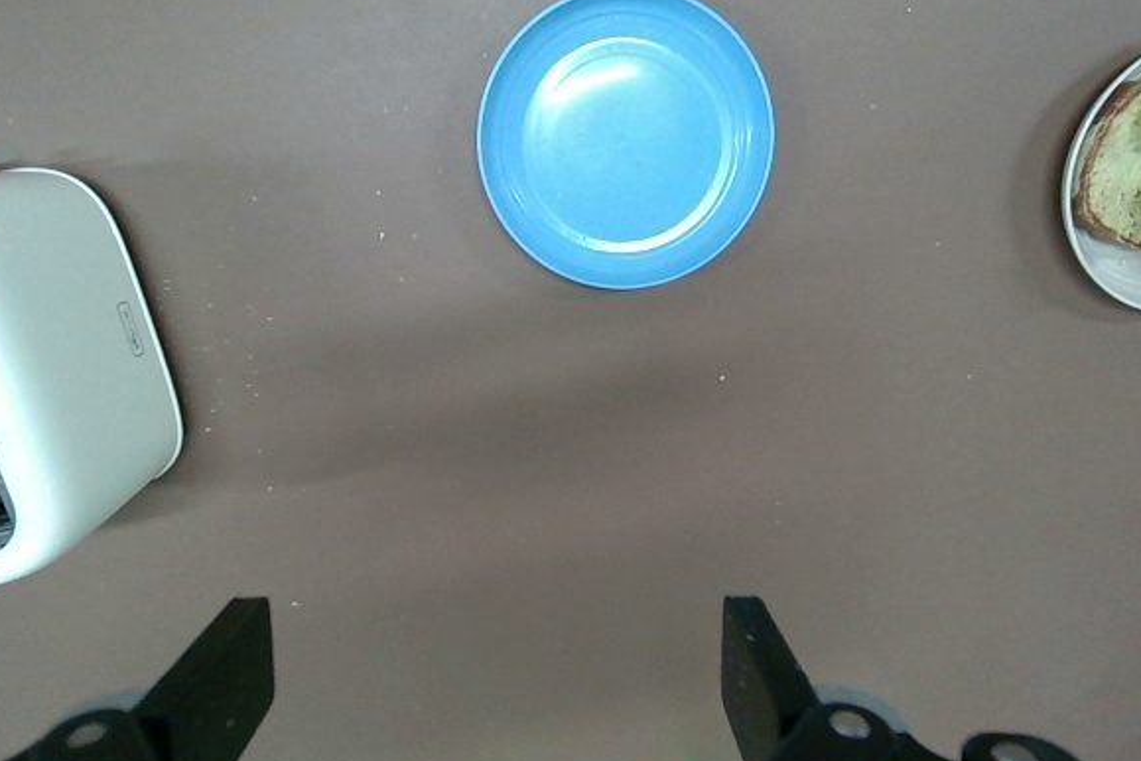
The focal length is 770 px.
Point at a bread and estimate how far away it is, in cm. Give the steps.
Location: (1126, 172)
Edge pixels: (1123, 83), (1123, 241)
Apparent size = 241 - 83 = 158 px
Real size: about 10.8 cm
Distance from the camera = focal length * real size / apparent size = 770 * 10.8 / 158 = 52.6 cm
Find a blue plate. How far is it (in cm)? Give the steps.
Location: (627, 113)
Edge pixels: (519, 243), (732, 30)
Apparent size = sqrt((732 - 519)^2 + (243 - 30)^2) = 301 px
Real size: about 19.7 cm
Distance from the camera = focal length * real size / apparent size = 770 * 19.7 / 301 = 50.4 cm
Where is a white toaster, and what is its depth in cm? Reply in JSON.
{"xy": [44, 405], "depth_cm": 40.7}
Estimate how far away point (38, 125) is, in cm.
51.0
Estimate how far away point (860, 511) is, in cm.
60.2
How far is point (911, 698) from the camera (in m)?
0.644
